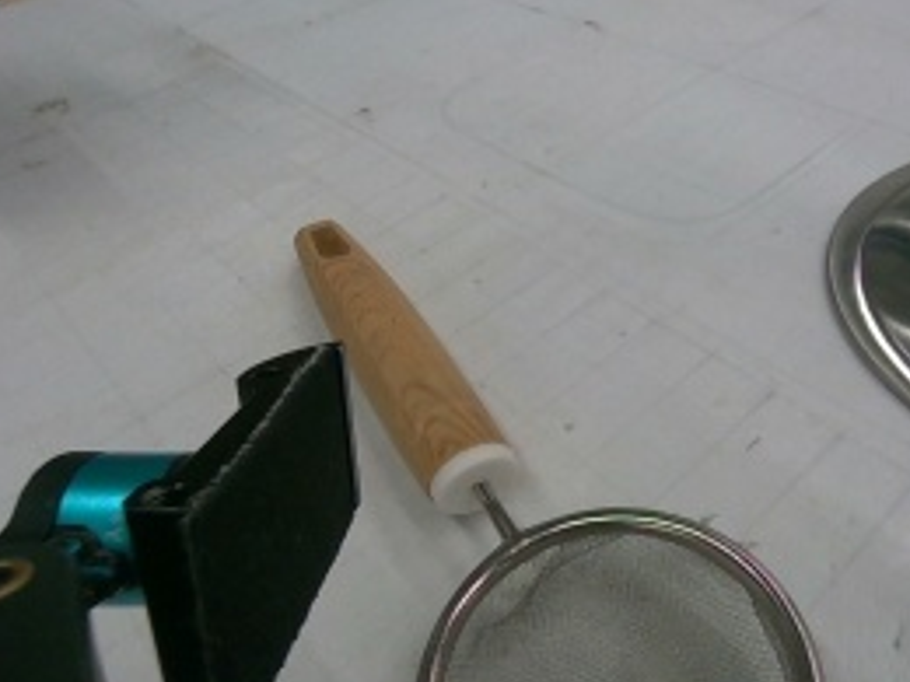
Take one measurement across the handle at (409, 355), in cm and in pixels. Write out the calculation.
True size ≈ 2.0 cm
Endpoints: (366, 384), (436, 338)
Size in the image = sqrt((436 - 366)^2 + (384 - 338)^2) = 84 px
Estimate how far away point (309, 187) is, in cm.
27.7
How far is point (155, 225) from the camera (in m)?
0.269
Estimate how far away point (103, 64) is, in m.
0.379
